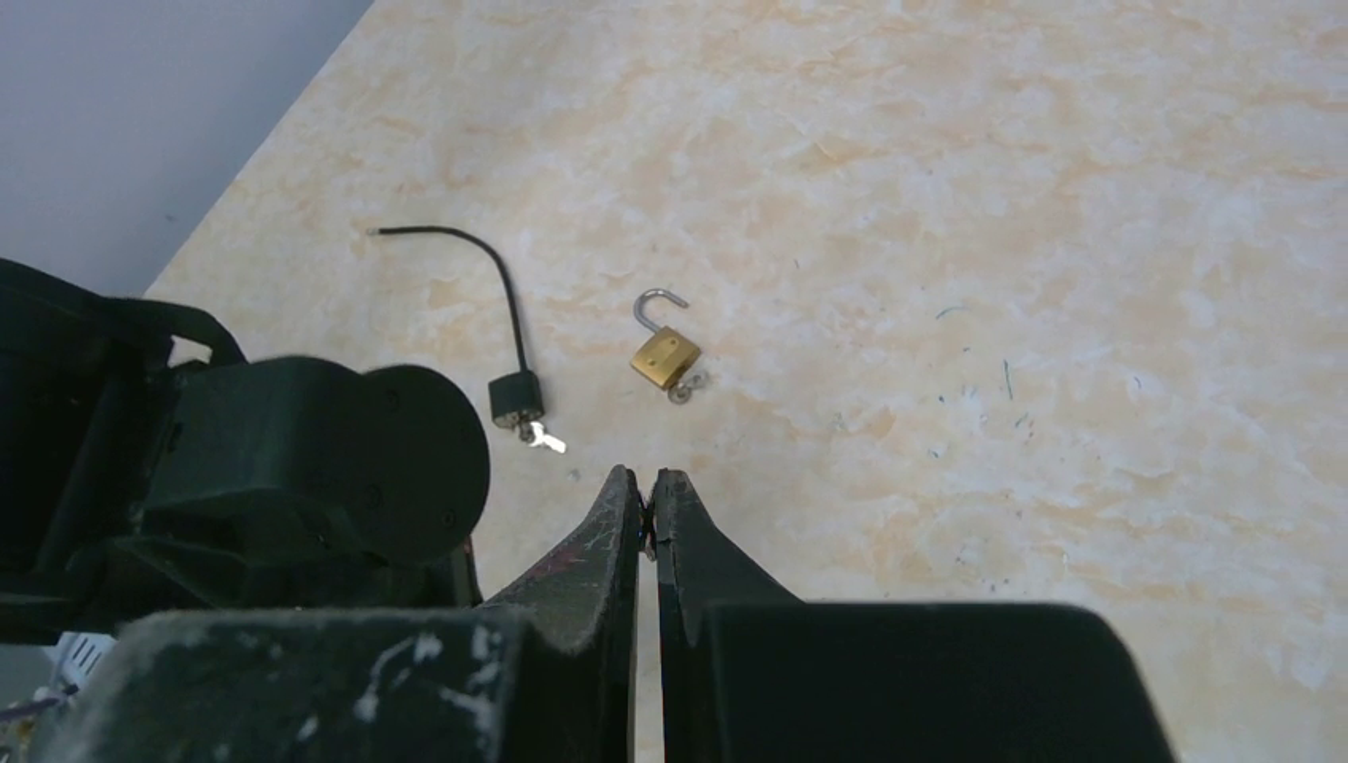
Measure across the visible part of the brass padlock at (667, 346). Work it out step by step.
Actual size ≈ 3.9 cm
Edges: (641, 346), (698, 346)
Size in pixels = 698 - 641 = 57 px
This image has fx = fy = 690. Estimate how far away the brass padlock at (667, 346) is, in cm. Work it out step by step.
Depth = focal length * actual size / size in pixels = 690 * 3.9 / 57 = 47.2 cm
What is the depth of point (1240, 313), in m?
0.38
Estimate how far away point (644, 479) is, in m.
0.44
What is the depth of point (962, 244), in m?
0.44
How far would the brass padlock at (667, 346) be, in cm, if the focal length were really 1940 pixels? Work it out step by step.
Depth = focal length * actual size / size in pixels = 1940 * 3.9 / 57 = 132.7 cm
